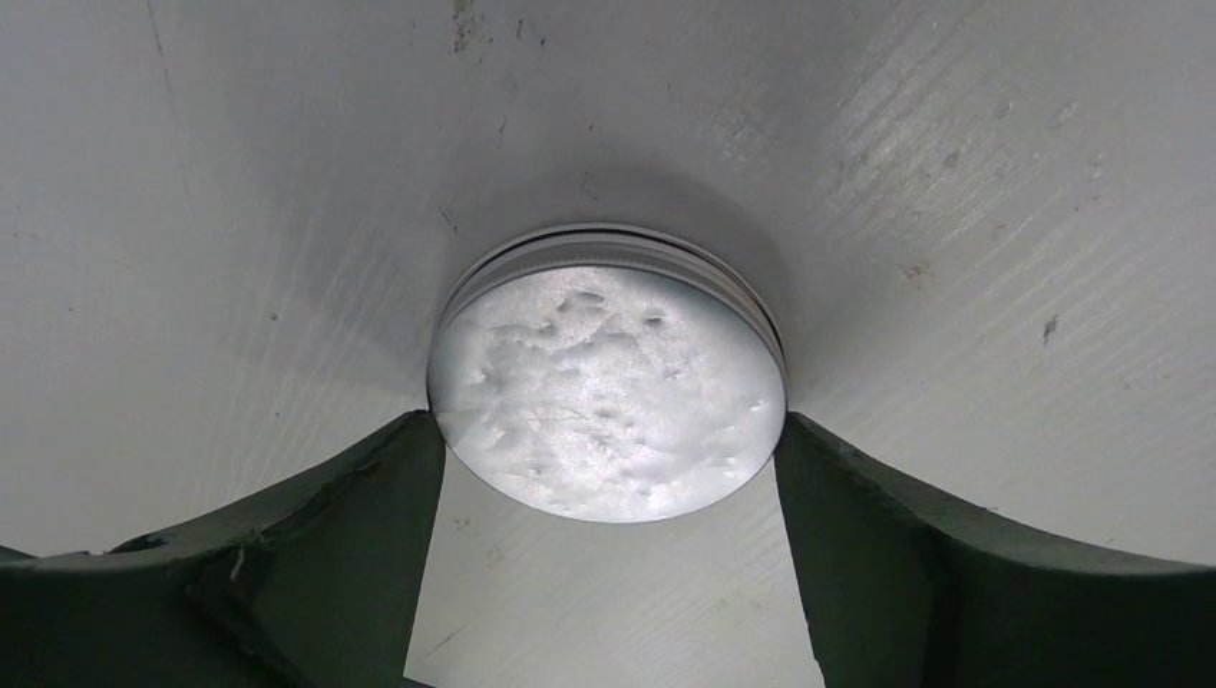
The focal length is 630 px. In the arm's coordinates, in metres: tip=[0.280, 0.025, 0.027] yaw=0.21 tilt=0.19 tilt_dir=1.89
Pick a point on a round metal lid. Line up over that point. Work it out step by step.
Round metal lid: at (605, 371)
Where the gripper would land: (610, 426)
Offset right in the image ≈ 0.000 m
Offset up in the image ≈ 0.019 m
Image right, in the arm's axes = (cos(yaw), sin(yaw)) = (cos(0.21), sin(0.21)) = (0.978, 0.208)
Image up, in the arm's axes = (-sin(yaw), cos(yaw)) = (-0.208, 0.978)
Move = offset right * image right + offset up * image up = 0.000 * (0.978, 0.208) + 0.019 * (-0.208, 0.978) = (-0.004, 0.019) m
New position = tip + move = (0.280, 0.025) + (-0.004, 0.019) = (0.276, 0.044) m
Distance to move = sqrt((-0.004)^2 + 0.019^2) = 0.019 m
Lined up before the move (within 0.02 m)? 0.019 < 0.02, so yes
